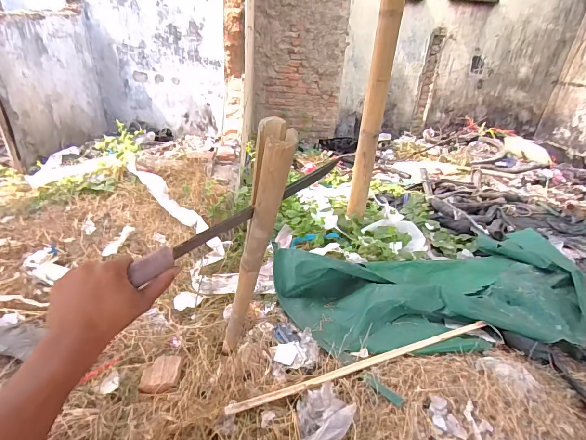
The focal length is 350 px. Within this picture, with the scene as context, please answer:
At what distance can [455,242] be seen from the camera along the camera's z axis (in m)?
1.774

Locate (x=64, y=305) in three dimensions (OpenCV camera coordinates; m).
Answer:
(-0.231, 0.087, 0.353)

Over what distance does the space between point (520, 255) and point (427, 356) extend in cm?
86.5

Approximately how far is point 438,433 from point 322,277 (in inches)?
23.67

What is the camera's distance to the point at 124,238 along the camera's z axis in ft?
4.762

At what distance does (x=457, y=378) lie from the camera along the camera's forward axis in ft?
3.244

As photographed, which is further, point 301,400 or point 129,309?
point 301,400

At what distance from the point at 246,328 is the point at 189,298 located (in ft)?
0.819

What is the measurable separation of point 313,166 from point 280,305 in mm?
1682

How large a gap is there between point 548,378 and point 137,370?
3.958 ft

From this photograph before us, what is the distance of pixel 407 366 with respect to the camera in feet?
3.412

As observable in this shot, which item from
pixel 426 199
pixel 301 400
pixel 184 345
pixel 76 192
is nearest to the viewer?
pixel 301 400

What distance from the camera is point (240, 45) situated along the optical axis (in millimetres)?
2112

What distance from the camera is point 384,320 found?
1.193 meters

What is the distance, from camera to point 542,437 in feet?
2.828

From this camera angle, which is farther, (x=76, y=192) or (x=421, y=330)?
(x=76, y=192)

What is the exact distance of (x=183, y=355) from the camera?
3.462ft

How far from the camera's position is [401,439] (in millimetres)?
847

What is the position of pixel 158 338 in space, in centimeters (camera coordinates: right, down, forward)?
(-42.7, 37.6, 111.1)

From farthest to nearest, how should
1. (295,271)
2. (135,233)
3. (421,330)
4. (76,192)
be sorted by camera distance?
(76,192) → (135,233) → (295,271) → (421,330)

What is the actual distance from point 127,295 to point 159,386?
2.282 feet

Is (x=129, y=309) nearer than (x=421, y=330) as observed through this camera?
Yes

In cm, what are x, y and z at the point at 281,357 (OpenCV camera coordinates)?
(-3.3, 41.5, 105.7)
